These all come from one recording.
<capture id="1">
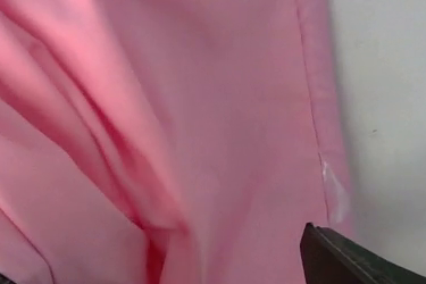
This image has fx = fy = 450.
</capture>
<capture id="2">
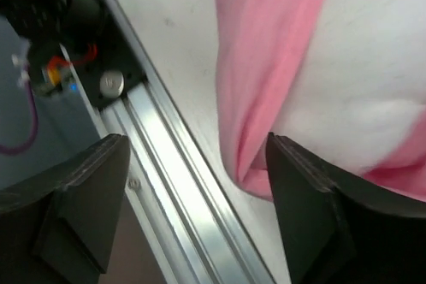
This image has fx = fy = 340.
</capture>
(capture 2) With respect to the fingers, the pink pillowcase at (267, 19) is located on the right.
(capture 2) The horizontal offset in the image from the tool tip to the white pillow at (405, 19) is 10.4 cm to the right.
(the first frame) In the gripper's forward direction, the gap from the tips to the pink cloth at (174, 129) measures 8.4 cm.
